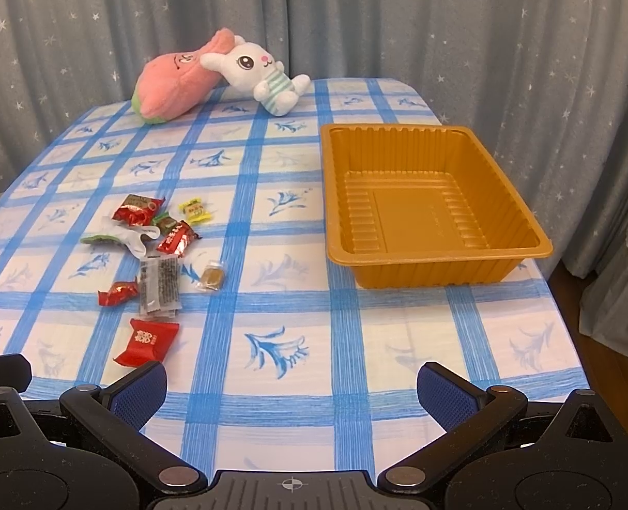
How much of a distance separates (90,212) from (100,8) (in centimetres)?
61.5

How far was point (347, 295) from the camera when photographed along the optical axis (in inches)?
14.64

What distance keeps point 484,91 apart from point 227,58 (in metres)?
0.68

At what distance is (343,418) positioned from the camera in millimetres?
279

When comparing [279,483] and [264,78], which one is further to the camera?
[264,78]

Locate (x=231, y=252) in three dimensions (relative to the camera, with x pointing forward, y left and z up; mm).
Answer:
(422, 91, 3)

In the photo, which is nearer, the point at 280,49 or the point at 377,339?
the point at 377,339

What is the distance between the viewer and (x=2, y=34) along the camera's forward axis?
25.91 inches

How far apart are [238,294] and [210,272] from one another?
0.04 metres

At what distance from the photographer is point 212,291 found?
379 millimetres

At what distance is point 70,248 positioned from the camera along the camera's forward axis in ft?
1.43

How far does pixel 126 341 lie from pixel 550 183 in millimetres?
1246

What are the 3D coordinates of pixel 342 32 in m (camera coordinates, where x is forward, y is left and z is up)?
(0.782, -0.072, 0.511)

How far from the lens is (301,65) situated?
0.87 m

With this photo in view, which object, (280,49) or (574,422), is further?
(280,49)

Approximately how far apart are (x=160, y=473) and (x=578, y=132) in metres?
1.27

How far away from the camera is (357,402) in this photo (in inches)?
11.37

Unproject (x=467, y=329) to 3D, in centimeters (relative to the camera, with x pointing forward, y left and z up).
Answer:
(33.4, -14.3, -6.7)

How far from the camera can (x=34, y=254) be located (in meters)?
0.43

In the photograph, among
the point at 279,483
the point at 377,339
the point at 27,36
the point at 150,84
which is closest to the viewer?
the point at 279,483

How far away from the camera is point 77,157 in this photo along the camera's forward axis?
2.053 feet

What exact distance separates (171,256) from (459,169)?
1.292ft

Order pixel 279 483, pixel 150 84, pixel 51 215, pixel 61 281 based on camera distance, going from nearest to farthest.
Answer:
1. pixel 279 483
2. pixel 61 281
3. pixel 51 215
4. pixel 150 84
